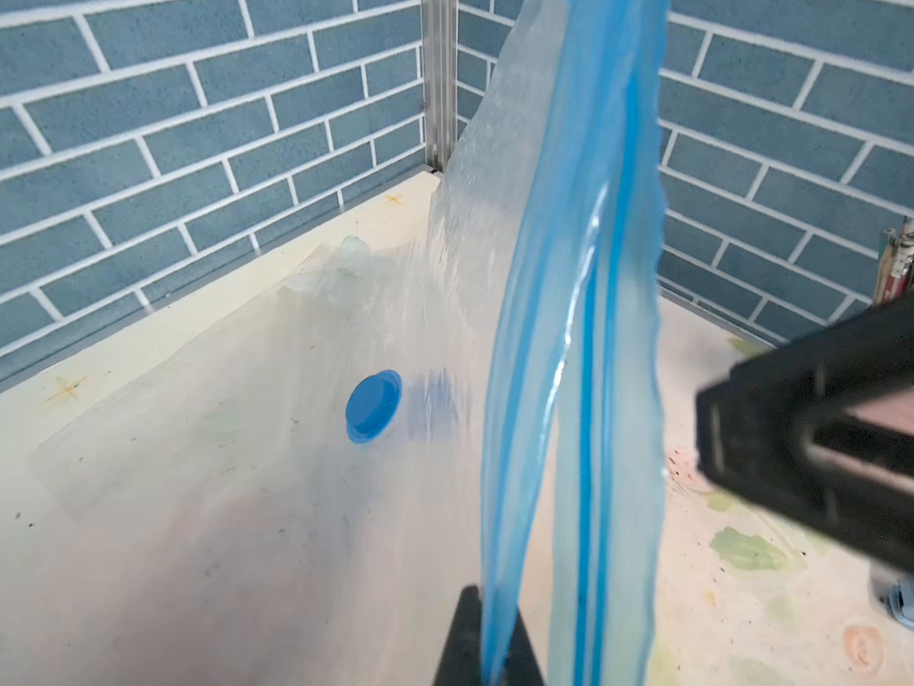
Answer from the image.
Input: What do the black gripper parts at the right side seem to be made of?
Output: They seem to be made of black plastic.
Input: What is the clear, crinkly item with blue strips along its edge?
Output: It looks like a clear plastic bag with a blue zip seal.
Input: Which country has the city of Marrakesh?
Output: Morocco
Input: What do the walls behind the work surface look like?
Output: They have a blue-grey brick pattern with white lines between the bricks.
Input: Measure the width of the round blue valve cap located at (x=375, y=406) from the image.
Output: 41 millimeters
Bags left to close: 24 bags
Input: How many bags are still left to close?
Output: There are 24 bags left to close.
